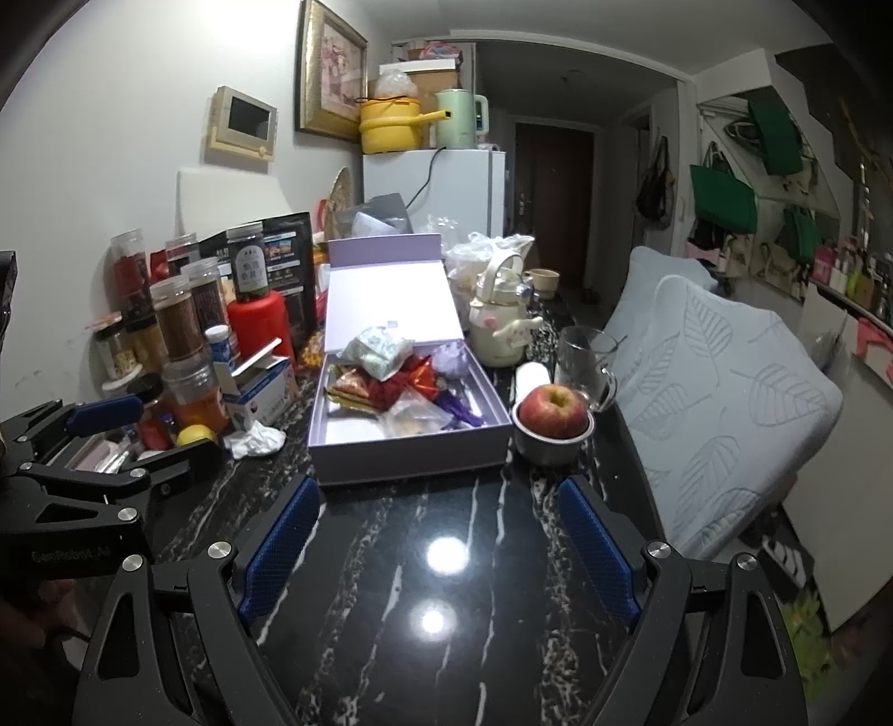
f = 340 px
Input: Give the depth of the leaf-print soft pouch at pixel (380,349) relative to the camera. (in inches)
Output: 18.4 in
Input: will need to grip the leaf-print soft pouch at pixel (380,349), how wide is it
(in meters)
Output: 0.080 m
